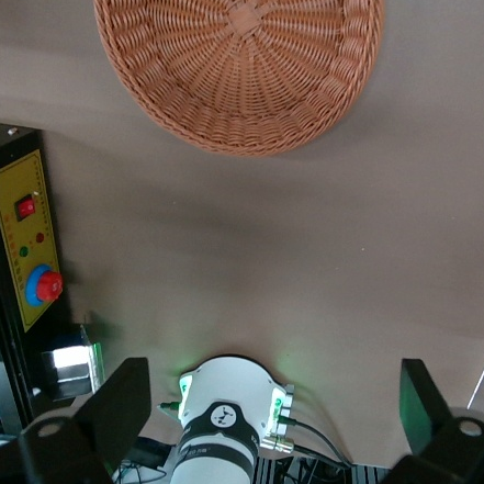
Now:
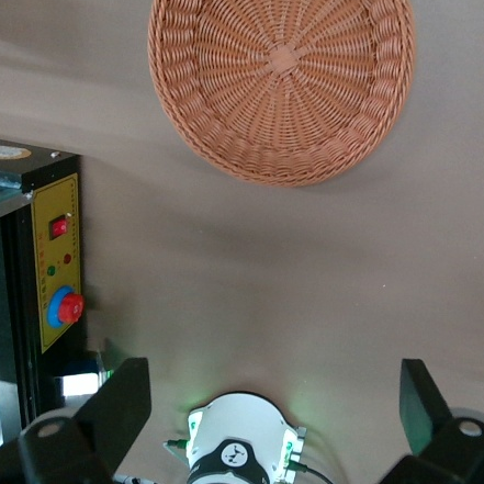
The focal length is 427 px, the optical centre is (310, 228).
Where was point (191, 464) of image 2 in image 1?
[183, 426]
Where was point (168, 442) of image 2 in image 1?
[161, 405]
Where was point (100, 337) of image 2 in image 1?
[84, 310]
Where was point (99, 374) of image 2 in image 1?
[86, 348]
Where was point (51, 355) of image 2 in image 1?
[34, 332]
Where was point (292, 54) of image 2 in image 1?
[253, 13]
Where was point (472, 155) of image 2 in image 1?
[448, 114]
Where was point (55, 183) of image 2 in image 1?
[15, 163]
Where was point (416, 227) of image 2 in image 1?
[393, 190]
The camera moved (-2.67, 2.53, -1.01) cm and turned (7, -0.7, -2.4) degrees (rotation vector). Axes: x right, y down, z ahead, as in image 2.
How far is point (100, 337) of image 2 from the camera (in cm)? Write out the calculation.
In image 1: (84, 310)
Lens distortion: small
With the camera's turn undone = (84, 310) rotated by (-7, 0.7, 2.4) degrees = (80, 355)
Shift in x = 80 - 100 = -20 px
Pixels from centre = 80 - 310 = -230 px
Depth = (focal length × move right - pixels from centre × move ahead) / shift = (427 × (-2.67) - (-230) × (-1.01)) / (-20) = (-1140.09 - 232.3) / (-20) = -1372.39 / (-20) = 68.6 cm
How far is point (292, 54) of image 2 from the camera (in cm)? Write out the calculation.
In image 1: (253, 13)
Lens distortion: small
With the camera's turn undone = (253, 13) rotated by (-7, 0.7, 2.4) degrees = (269, 73)
Shift in x = 269 - 292 = -23 px
Pixels from centre = 269 - 310 = -41 px
Depth = (focal length × move right - pixels from centre × move ahead) / shift = (427 × (-2.67) - (-41) × (-1.01)) / (-23) = (-1140.09 - 41.41) / (-23) = -1181.5 / (-23) = 51.4 cm
